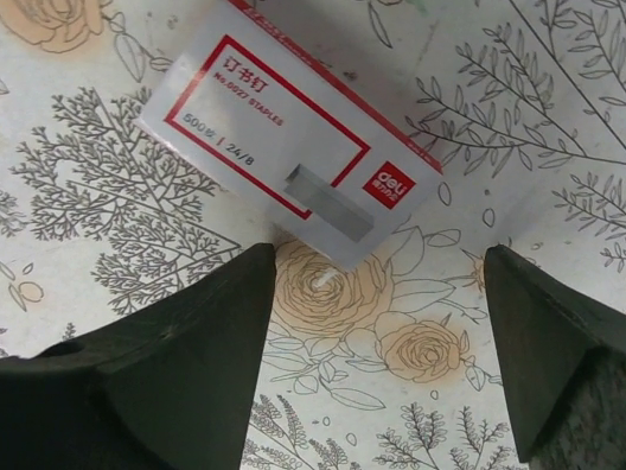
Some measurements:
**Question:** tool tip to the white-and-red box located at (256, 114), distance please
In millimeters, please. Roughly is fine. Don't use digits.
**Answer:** fifty-four millimetres

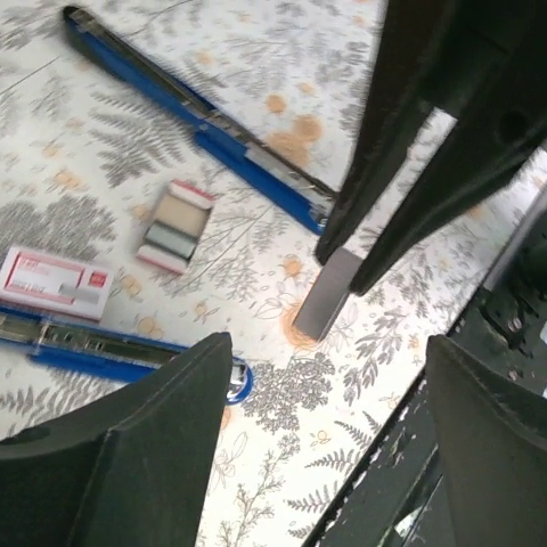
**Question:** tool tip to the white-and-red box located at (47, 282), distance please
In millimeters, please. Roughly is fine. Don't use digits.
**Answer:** two hundred seventy millimetres

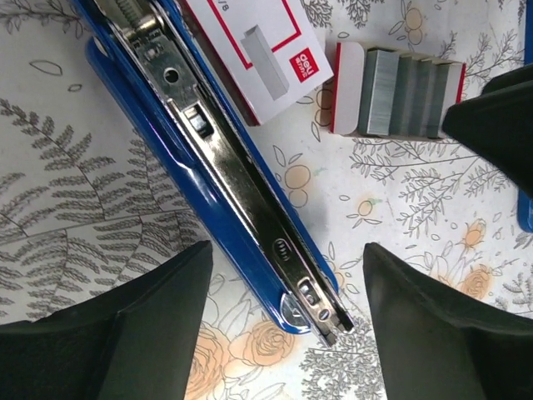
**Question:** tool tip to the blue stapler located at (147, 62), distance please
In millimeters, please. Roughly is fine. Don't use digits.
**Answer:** eighty-five millimetres

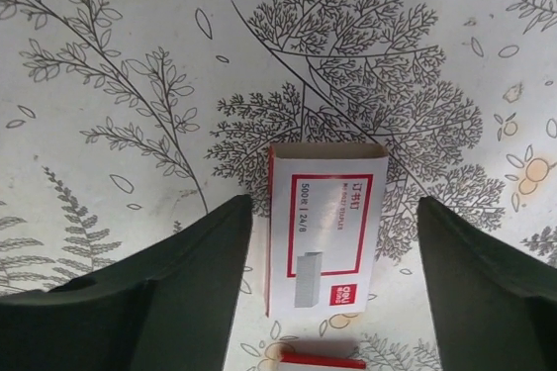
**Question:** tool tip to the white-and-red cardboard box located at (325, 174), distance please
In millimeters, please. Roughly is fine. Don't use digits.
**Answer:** seventeen millimetres

